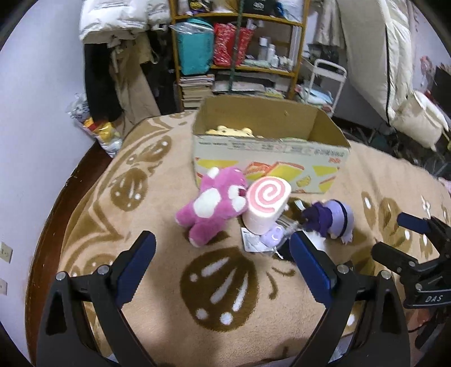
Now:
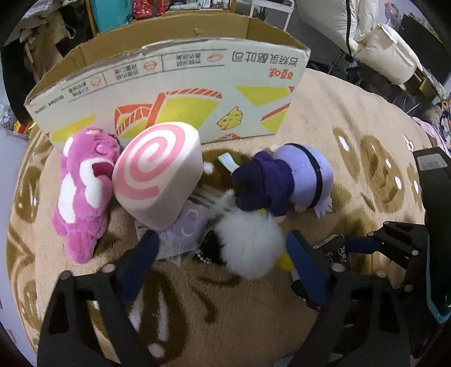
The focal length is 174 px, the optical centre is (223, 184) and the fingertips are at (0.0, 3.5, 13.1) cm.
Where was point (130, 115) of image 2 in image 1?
[257, 167]
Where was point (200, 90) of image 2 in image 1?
[296, 164]
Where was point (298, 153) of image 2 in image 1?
[336, 206]
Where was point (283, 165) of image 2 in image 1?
[328, 211]
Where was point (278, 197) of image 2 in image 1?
[323, 227]
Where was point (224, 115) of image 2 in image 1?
[301, 178]
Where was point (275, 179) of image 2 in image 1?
[324, 217]
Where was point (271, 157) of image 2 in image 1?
[322, 206]
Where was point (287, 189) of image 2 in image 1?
[328, 224]
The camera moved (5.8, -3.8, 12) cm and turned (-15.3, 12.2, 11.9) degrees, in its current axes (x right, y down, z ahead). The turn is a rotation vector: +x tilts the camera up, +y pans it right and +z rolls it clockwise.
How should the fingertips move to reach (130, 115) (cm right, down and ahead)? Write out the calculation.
Same point in image 1: (257, 167)
Lens distortion: too large to triangulate
Depth by eye ≈ 11.5 cm
Right of the camera ≈ -7.2 cm
Down from the camera ≈ -5.4 cm
From the fingertips = (right, down, depth) - fingertips = (-7.2, -5.4, 11.5) - (0.0, 3.5, 13.1) = (-7.2, -8.9, -1.6) cm
Between the fingers? no
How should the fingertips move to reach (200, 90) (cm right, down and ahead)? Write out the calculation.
Same point in image 1: (296, 164)
Lens distortion: too large to triangulate
Depth by eye ≈ 11.7 cm
Right of the camera ≈ -1.7 cm
Down from the camera ≈ -7.0 cm
From the fingertips = (right, down, depth) - fingertips = (-1.7, -7.0, 11.7) - (0.0, 3.5, 13.1) = (-1.7, -10.5, -1.4) cm
Between the fingers? no
